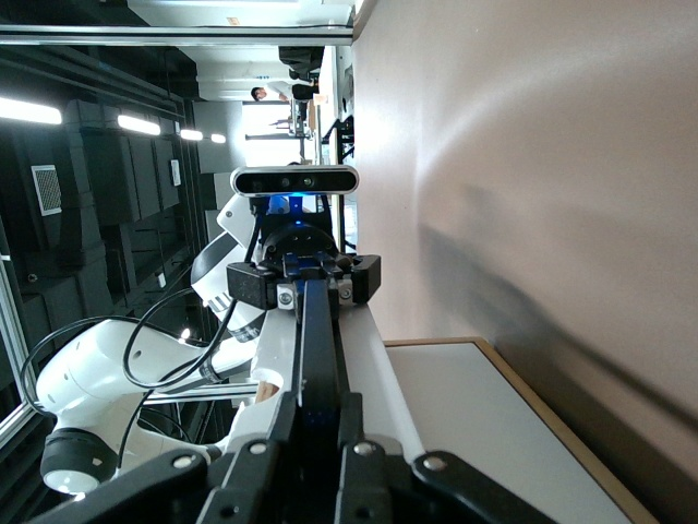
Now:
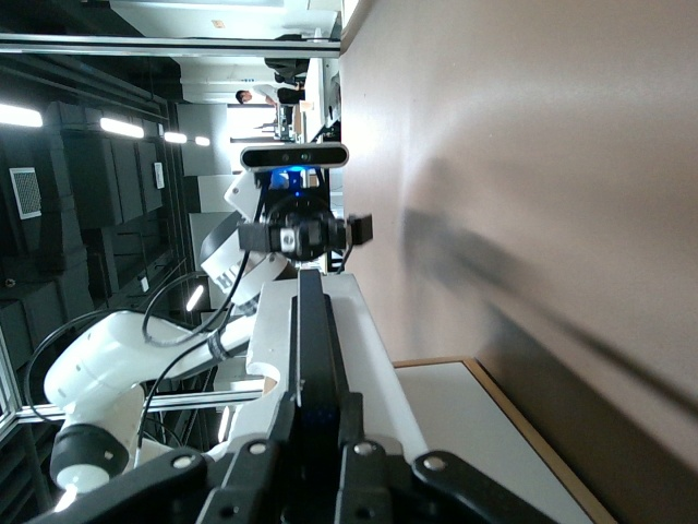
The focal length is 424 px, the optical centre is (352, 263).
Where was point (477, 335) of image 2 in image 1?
[490, 313]
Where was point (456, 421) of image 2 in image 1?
[468, 398]
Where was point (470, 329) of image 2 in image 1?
[484, 307]
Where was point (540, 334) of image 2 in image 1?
[558, 305]
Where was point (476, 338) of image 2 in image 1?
[489, 317]
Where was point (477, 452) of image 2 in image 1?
[489, 428]
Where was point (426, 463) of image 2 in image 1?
on the gripper
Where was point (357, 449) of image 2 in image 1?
on the gripper
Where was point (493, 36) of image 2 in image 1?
out of view
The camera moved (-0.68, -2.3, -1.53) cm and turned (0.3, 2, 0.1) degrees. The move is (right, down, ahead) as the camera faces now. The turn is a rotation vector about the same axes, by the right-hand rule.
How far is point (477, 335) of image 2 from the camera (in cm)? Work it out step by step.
Same point in image 1: (490, 313)
Lens distortion: small
Corrected for the turn = (490, 313) rotated by (-0.3, -2, -0.1) degrees = (474, 314)
Shift in y = 314 - 335 = -21 px
Pixels from centre = 314 - 263 = 51 px
Depth = (focal length * move down - pixels from centre * move ahead) / shift = (424 * (-2.3) - 51 * (-1.53)) / (-21) = (-975.2 - (-78.03)) / (-21) = -897.17 / (-21) = 42.7 cm
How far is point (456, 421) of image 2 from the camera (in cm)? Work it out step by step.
Same point in image 1: (468, 398)
Lens distortion: small
Corrected for the turn = (468, 398) rotated by (-0.3, -2, -0.1) degrees = (453, 399)
Shift in y = 399 - 421 = -22 px
Pixels from centre = 399 - 263 = 136 px
Depth = (focal length * move down - pixels from centre * move ahead) / shift = (424 * (-2.3) - 136 * (-1.53)) / (-22) = (-975.2 - (-208.08)) / (-22) = -767.12 / (-22) = 34.9 cm
